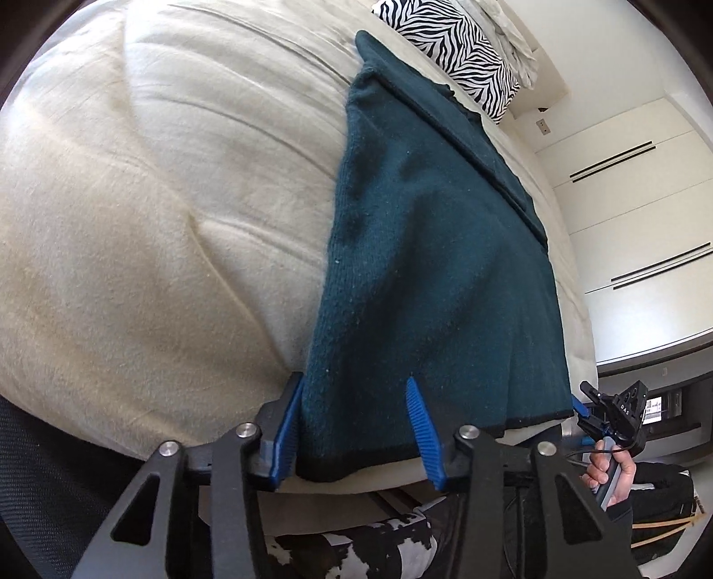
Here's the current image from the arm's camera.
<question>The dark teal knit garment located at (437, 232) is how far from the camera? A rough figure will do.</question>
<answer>approximately 0.18 m</answer>
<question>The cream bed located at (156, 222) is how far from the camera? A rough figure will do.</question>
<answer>approximately 0.08 m</answer>
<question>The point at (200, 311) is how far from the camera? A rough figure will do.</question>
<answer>approximately 0.08 m</answer>
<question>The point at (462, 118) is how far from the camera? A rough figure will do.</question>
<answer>approximately 0.32 m</answer>
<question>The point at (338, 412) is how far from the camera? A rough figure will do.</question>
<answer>approximately 0.10 m</answer>
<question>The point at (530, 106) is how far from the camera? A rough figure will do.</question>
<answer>approximately 1.35 m</answer>
